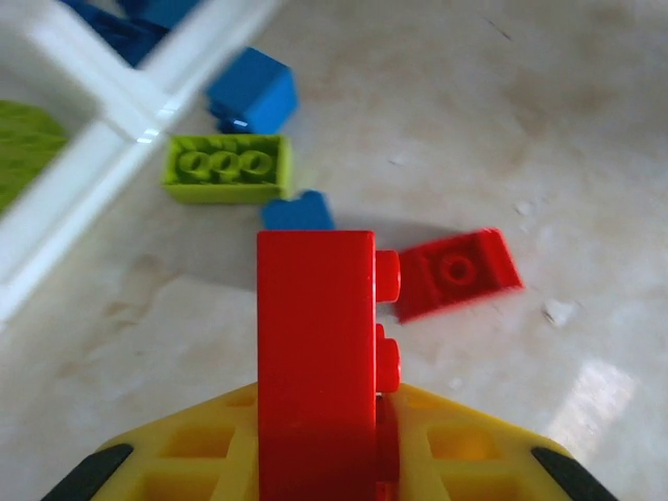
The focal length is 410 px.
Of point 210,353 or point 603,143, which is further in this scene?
point 603,143

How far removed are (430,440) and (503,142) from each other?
0.208 metres

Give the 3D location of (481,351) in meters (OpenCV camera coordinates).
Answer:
(0.074, 0.047, 0.197)

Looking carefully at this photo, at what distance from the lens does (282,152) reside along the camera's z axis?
21.3 cm

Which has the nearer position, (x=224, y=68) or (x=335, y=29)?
(x=224, y=68)

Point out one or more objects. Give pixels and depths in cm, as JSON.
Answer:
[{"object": "held red lego", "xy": [315, 344], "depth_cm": 6.8}, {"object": "larger blue lego", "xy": [251, 94], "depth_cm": 21.6}, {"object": "small blue lego", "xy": [297, 212], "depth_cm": 19.1}, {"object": "lime green lego", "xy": [227, 167], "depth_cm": 22.3}, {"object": "loose red lego", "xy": [459, 273], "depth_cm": 19.1}]

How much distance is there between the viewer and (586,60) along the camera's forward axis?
0.821 feet

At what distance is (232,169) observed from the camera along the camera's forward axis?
0.215 metres

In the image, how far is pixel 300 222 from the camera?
0.189m

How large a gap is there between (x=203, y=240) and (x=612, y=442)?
0.720 ft

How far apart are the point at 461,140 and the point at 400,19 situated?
0.330 feet

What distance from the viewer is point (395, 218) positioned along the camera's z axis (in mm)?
222

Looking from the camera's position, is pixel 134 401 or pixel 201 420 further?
pixel 134 401

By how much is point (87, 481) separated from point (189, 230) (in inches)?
7.22

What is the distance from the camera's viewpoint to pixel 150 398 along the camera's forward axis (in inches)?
7.81

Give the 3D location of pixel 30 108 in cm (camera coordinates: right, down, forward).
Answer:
(-17.0, -8.4, 23.3)

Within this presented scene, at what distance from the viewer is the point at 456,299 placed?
0.610 feet

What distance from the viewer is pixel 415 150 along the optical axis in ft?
0.773
